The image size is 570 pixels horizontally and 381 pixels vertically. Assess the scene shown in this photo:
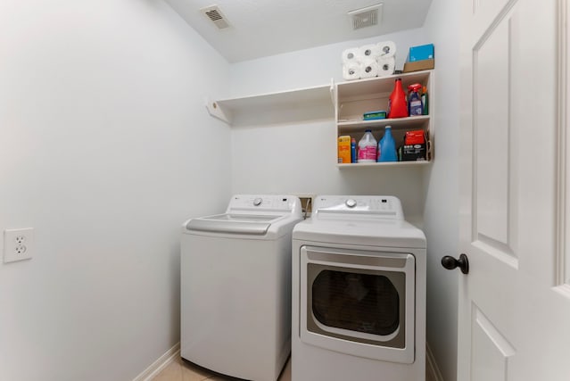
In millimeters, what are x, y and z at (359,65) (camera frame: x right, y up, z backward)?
(557, 930, -1716)

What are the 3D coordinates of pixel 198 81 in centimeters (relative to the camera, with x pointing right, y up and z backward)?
(-72, 90, -191)

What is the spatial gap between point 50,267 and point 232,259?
0.81 meters

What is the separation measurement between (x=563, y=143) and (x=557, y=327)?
315 mm

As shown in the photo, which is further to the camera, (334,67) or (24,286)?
(334,67)

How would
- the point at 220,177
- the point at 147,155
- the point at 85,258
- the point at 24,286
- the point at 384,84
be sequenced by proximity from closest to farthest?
1. the point at 24,286
2. the point at 85,258
3. the point at 147,155
4. the point at 384,84
5. the point at 220,177

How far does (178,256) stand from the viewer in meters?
1.69

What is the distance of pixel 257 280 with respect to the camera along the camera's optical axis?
1.36 m

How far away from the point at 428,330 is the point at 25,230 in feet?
7.59

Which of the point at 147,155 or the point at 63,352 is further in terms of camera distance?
the point at 147,155

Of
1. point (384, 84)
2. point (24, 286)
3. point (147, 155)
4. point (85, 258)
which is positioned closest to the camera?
point (24, 286)

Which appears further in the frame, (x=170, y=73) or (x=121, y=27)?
(x=170, y=73)

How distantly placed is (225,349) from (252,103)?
6.43 ft

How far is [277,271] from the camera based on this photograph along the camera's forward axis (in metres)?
1.35

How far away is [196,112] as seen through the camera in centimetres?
188

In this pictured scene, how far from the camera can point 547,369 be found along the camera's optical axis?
41 centimetres

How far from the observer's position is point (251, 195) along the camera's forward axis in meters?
2.02

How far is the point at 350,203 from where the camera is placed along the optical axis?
5.78 feet

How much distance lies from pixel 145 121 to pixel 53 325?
112cm

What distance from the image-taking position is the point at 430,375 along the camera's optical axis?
1460 millimetres

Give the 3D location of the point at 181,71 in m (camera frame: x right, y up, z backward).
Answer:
(-0.77, 0.89, -1.73)

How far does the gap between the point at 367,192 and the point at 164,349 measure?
191 centimetres

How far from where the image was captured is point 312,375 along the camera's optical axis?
1272 millimetres
